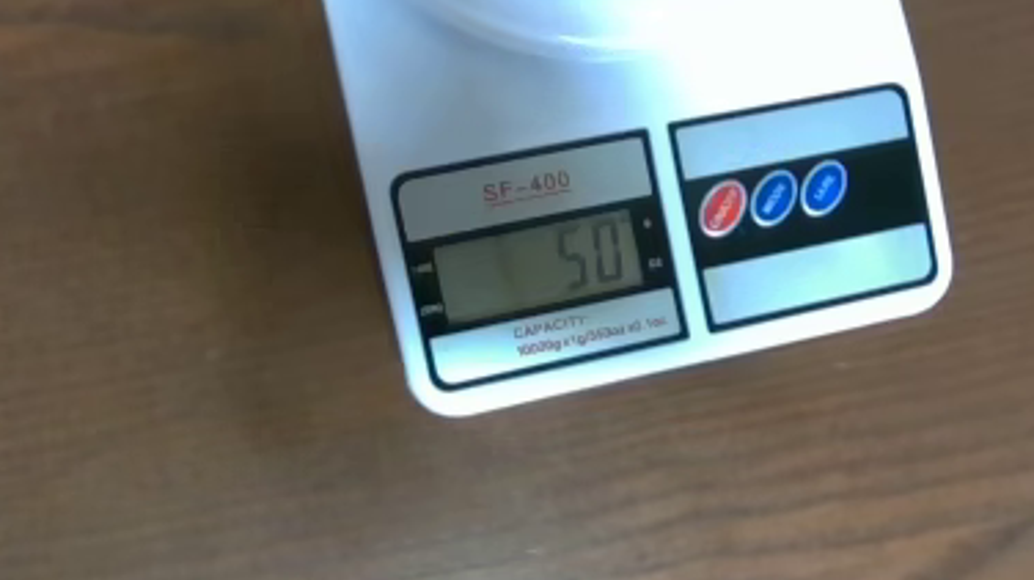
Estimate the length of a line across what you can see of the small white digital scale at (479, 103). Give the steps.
True span ≈ 15.0 cm
Opposite edges: (357, 154), (908, 34)
Span in the image = √((908 − 357)² + (154 − 34)²) = 564 px
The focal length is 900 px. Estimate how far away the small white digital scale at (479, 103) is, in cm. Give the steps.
Depth = focal length × true span / span in the image = 900 × 15.0 / 564 = 23.9 cm
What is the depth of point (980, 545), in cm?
25.3
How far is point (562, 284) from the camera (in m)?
0.23
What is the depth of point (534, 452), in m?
0.24
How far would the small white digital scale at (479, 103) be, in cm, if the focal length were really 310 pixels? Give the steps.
Depth = focal length × true span / span in the image = 310 × 15.0 / 564 = 8.2 cm
